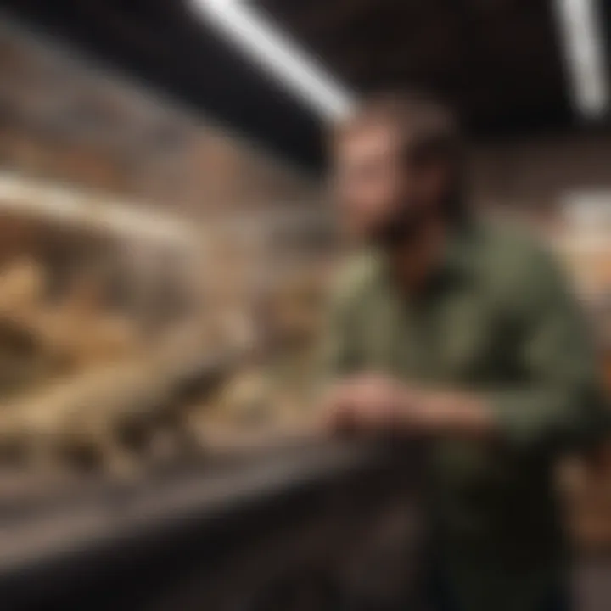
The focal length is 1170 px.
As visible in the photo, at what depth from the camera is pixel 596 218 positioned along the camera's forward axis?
3623 millimetres

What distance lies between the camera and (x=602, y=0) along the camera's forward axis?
243cm

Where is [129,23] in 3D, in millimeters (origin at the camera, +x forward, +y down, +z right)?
(1944, -469, -293)

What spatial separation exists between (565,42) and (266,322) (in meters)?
1.13

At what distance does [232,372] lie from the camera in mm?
1392

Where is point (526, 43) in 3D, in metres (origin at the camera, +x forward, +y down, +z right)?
(2.82, -0.63, 0.53)

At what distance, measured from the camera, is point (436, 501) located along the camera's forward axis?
4.30ft

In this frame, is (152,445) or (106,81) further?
(106,81)

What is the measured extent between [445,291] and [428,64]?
1.67m

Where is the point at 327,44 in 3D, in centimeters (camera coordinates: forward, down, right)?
(270, -60, 5)

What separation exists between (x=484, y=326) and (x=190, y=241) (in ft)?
2.67

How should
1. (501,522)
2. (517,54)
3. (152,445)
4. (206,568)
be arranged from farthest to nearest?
(517,54), (501,522), (152,445), (206,568)

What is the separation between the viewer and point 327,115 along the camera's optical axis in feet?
9.96

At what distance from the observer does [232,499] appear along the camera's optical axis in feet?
2.50

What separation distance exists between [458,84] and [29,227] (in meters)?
1.89

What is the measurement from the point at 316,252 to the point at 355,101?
49 centimetres

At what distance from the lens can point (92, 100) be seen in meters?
1.72

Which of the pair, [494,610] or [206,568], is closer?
[206,568]

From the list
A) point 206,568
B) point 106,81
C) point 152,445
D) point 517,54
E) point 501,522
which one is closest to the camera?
point 206,568

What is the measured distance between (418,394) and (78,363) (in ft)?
1.26

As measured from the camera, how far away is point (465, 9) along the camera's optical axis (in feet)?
8.39

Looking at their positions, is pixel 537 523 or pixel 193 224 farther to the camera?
pixel 193 224

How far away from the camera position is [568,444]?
4.17 ft
